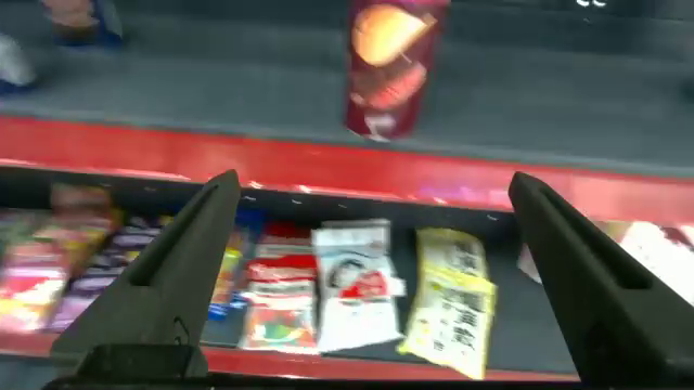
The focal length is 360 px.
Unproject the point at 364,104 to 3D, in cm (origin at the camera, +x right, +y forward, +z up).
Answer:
(1.4, 28.0, 7.2)

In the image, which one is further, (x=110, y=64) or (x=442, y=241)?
(x=442, y=241)

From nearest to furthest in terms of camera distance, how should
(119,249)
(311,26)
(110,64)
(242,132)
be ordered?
1. (242,132)
2. (110,64)
3. (311,26)
4. (119,249)

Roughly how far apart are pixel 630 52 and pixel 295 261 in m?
0.616

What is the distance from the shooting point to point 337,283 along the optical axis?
0.628m

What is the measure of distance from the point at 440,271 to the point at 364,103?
1.621 feet

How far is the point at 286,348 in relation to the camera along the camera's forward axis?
1.873 ft

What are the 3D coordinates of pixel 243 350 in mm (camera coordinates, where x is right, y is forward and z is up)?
(-166, 571, -247)

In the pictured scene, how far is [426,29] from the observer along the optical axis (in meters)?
0.241

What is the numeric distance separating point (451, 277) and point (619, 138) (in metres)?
0.409

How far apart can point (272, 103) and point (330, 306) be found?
391 millimetres

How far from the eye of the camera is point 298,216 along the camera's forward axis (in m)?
0.764

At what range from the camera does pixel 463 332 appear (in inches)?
23.58

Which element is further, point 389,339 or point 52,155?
point 389,339

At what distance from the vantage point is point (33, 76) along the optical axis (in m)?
0.346

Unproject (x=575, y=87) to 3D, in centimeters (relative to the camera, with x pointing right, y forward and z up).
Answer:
(27.3, 42.8, 13.1)

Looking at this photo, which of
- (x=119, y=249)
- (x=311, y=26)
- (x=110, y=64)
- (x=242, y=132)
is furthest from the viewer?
(x=119, y=249)

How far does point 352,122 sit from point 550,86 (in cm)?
27.5

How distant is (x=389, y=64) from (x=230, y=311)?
1.695ft

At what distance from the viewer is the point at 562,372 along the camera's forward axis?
1.946ft

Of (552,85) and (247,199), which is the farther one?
(247,199)

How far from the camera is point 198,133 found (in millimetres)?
289

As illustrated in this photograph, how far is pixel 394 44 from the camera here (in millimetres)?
245
